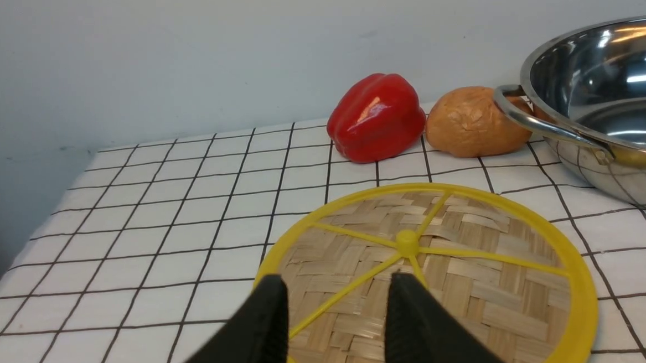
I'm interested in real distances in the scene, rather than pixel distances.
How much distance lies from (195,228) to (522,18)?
399 millimetres

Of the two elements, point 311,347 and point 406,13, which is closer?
point 311,347

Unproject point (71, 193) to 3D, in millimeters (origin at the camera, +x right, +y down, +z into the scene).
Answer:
(-264, 13, 529)

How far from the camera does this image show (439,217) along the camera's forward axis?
34.8 cm

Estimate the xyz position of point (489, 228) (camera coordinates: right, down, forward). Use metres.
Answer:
(0.112, 0.032, 0.335)

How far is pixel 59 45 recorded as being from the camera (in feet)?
1.898

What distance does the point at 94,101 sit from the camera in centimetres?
61.6

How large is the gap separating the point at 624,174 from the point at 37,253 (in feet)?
1.538

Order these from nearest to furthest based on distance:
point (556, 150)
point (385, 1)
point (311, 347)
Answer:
1. point (311, 347)
2. point (556, 150)
3. point (385, 1)

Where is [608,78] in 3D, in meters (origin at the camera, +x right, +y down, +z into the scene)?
(0.262, -0.095, 0.461)

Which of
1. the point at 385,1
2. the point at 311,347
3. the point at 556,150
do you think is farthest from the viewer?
the point at 385,1

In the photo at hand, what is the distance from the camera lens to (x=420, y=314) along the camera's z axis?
9.4 cm

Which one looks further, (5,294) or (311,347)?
(5,294)

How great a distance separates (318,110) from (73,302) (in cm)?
34.1

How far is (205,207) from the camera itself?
1.518ft

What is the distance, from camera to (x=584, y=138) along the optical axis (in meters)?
0.339

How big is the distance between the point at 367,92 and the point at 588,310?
263mm

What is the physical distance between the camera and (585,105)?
1.505 ft

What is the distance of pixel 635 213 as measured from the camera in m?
0.357

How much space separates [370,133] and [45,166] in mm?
467

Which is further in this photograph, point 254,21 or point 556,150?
point 254,21

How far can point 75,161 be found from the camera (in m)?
0.664

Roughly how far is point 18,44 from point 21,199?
23.6 centimetres
